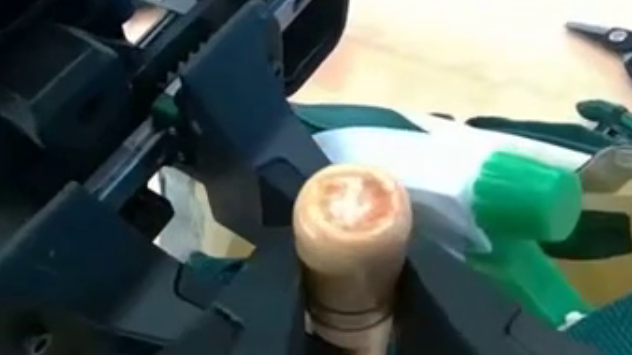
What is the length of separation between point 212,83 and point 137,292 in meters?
0.042

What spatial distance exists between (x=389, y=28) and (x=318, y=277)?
0.387 meters

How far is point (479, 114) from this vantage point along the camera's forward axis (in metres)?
0.367

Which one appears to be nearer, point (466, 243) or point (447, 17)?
point (466, 243)

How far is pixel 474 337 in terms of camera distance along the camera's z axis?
69mm

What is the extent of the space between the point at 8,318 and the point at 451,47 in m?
0.360

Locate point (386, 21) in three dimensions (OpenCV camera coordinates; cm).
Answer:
(5.2, -11.8, 45.6)

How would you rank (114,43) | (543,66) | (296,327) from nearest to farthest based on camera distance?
(296,327) → (114,43) → (543,66)

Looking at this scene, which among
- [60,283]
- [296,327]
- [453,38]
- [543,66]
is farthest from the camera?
[453,38]

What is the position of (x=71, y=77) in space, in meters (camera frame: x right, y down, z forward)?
(-0.046, -0.019, 0.112)

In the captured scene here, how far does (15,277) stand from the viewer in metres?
0.096

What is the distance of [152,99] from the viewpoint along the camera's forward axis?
0.441ft

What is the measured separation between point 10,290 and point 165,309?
0.083 feet

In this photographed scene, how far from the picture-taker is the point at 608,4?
0.372 meters

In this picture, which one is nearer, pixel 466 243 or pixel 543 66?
pixel 466 243

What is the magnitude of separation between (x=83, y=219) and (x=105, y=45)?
0.118ft

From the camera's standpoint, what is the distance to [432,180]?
13.2 centimetres

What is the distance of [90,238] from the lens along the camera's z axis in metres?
0.103

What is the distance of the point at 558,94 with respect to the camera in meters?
0.351

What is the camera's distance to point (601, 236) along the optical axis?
147mm

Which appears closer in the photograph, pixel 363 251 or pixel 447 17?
pixel 363 251

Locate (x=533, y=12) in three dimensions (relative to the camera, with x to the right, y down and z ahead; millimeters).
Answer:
(141, -108, 396)

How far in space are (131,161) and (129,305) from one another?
37mm
